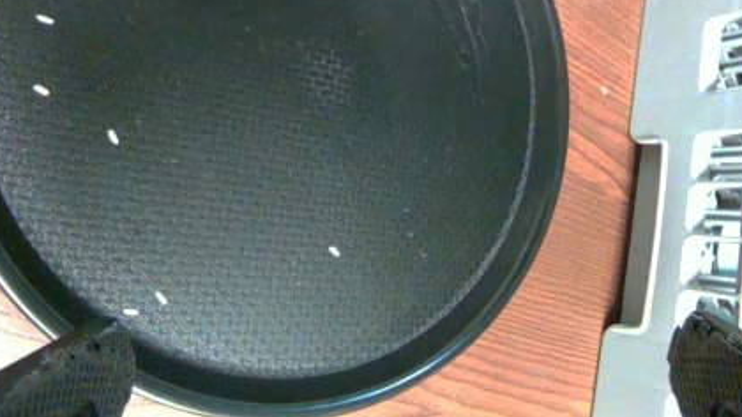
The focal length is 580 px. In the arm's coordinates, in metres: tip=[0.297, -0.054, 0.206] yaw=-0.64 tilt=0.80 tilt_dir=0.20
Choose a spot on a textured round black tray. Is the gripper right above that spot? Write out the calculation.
Textured round black tray: pixel (244, 82)
Going straight down, the gripper lands at: (145, 250)
Gap right in the picture ~ 0.044 m
Gap up in the picture ~ 0.086 m
Picture right, in the arm's axes = (cos(yaw), sin(yaw)) = (cos(-0.64), sin(-0.64)) = (0.802, -0.597)
Picture up, in the arm's axes = (-sin(yaw), cos(yaw)) = (0.597, 0.802)
Move = gap right * picture right + gap up * picture up = 0.044 * (0.802, -0.597) + 0.086 * (0.597, 0.802) = (0.087, 0.043) m
Goal = tip + move = (0.297, -0.054) + (0.087, 0.043) = (0.384, -0.011) m
Length of the move = sqrt(0.087**2 + 0.043**2) = 0.097 m
Lined up (within 0.02 m)? 0.097 >= 0.02, so no
